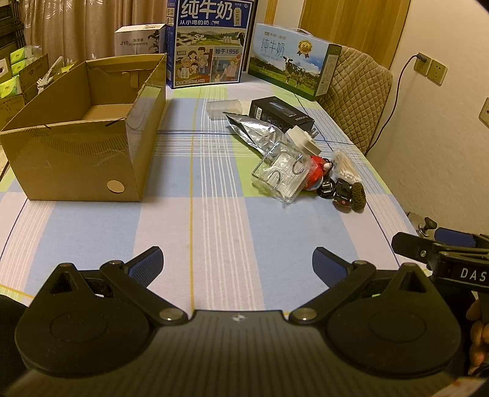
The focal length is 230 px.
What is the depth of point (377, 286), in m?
0.076
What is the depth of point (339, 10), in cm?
60.1
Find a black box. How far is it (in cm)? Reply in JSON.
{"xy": [270, 109], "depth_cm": 46.5}
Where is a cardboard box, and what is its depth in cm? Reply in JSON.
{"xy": [299, 62], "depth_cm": 60.9}
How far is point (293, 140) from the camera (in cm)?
40.0
